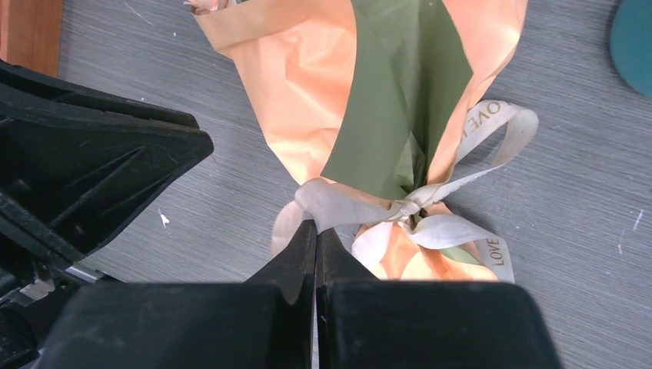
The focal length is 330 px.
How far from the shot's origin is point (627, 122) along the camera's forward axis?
24.6 centimetres

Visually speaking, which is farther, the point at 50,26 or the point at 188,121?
the point at 50,26

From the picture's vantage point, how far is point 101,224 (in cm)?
14.5

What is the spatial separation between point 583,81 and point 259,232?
0.302 metres

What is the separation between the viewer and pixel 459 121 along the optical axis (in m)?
0.196

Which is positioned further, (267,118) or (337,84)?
(267,118)

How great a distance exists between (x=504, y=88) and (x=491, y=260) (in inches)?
5.36

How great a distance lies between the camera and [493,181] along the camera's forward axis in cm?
27.6

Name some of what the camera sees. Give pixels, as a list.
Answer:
- ribbon [346, 207]

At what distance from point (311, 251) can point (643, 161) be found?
289mm

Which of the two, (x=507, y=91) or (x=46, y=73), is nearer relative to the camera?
(x=507, y=91)

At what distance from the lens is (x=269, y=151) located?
316 mm

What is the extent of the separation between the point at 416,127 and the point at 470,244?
0.099 meters

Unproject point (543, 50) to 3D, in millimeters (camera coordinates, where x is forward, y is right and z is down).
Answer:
(248, 167, -105)

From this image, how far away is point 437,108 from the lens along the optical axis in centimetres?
19.9

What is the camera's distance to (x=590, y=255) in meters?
0.271

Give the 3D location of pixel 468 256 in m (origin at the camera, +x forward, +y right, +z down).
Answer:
(0.239, 0.106, 0.049)

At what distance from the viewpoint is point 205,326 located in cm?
3.2
